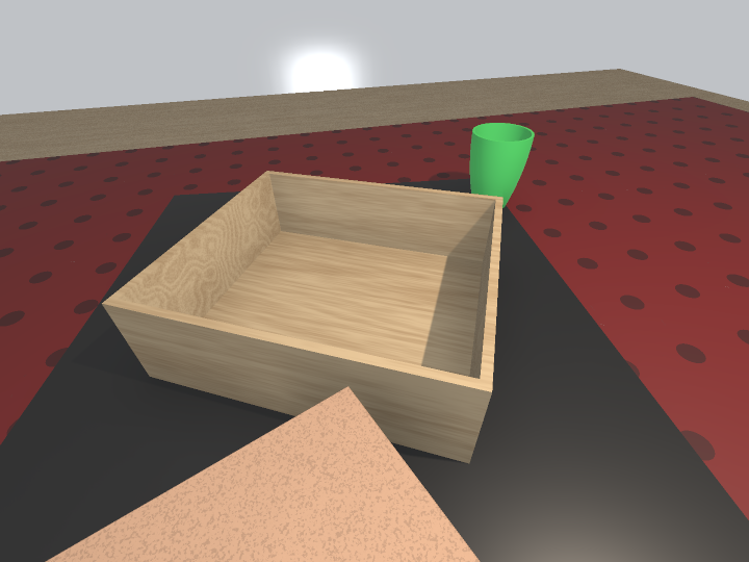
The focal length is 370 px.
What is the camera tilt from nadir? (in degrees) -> ~50°
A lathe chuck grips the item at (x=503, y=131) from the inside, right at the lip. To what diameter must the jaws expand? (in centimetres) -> ~6 cm
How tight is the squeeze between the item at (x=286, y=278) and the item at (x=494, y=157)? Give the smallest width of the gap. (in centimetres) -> ~9 cm
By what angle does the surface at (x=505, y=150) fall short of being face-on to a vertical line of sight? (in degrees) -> ~88°
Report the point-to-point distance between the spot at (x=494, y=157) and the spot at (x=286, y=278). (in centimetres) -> ~23 cm
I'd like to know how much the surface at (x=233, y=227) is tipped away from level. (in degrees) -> ~90°
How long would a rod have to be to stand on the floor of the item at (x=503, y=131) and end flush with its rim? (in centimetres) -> ~7 cm
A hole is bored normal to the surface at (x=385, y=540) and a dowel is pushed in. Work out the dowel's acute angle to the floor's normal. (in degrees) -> ~0°
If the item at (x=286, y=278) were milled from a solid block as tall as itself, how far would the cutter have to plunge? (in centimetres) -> ~6 cm
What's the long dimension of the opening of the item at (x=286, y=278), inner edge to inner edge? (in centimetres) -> ~20 cm
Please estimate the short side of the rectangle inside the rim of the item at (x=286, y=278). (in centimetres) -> ~17 cm
